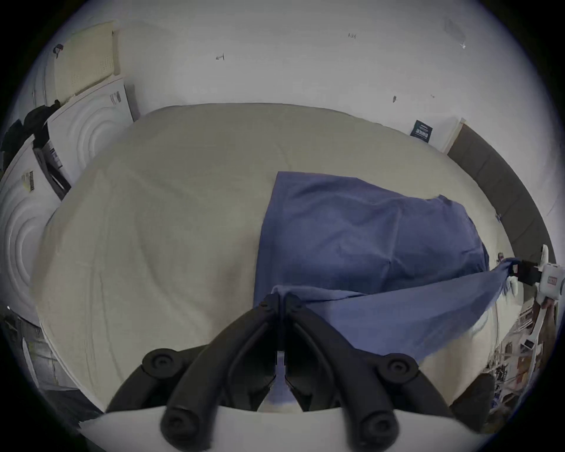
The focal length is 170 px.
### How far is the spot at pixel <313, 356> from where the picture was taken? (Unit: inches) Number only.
2.4

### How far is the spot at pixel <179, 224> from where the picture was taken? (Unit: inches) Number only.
8.7

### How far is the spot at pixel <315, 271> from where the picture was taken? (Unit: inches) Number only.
7.6

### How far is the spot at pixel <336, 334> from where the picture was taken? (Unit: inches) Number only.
2.6

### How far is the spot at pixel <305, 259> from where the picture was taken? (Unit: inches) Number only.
7.9

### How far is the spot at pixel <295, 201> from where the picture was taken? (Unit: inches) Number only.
10.0

